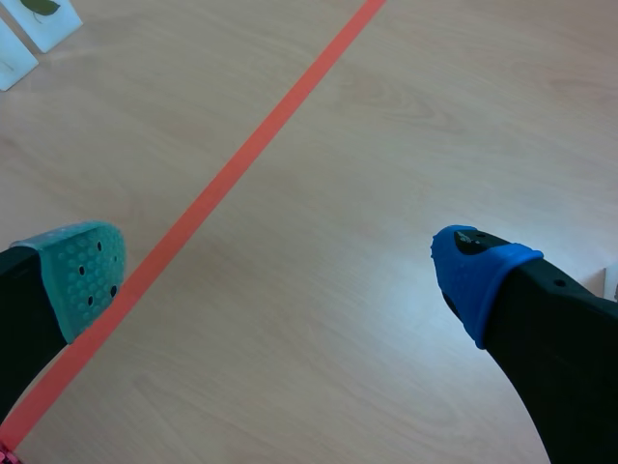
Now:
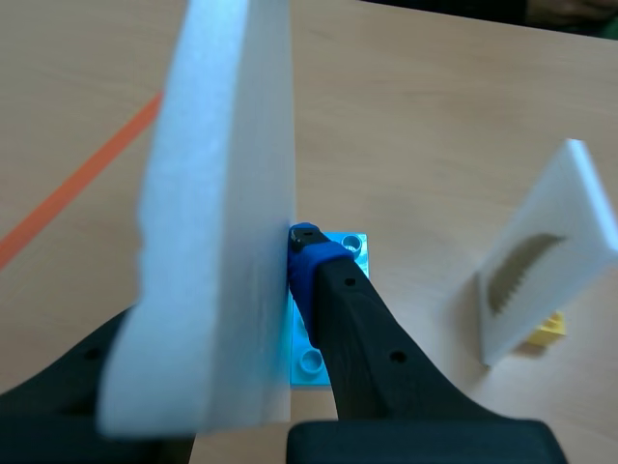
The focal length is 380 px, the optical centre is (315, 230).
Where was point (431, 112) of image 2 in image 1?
[577, 106]
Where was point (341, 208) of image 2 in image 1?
[486, 194]
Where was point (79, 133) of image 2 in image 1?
[251, 90]
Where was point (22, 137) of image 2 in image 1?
[203, 88]
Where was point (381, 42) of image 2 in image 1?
[534, 16]
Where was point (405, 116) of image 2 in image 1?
[551, 107]
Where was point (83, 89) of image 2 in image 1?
[247, 42]
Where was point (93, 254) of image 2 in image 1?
[278, 206]
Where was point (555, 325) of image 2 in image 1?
out of view
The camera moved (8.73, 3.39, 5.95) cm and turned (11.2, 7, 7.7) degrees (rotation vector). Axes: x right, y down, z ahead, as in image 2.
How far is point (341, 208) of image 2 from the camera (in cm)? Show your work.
Same point in image 1: (486, 194)
Lens distortion: small
Without the rotation = (486, 194) rotated by (-11.2, -7, -7.7) degrees = (431, 250)
Shift in x = 431 − 341 = 90 px
Pixels from centre = 431 − 315 = 116 px
Depth = (focal length × move right − pixels from centre × move ahead) / shift = (380 × 8.73 − 116 × 5.95) / 90 = (3317.4 − 690.2) / 90 = 2627.2 / 90 = 29.2 cm
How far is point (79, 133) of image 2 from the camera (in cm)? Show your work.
Same point in image 1: (251, 90)
Lens distortion: small
Without the rotation = (251, 90) rotated by (-11.2, -7, -7.7) degrees = (193, 179)
Shift in x = 193 − 79 = 114 px
Pixels from centre = 193 − 315 = -122 px
Depth = (focal length × move right − pixels from centre × move ahead) / shift = (380 × 8.73 − (-122) × 5.95) / 114 = (3317.4 − (-725.9)) / 114 = 4043.3 / 114 = 35.5 cm
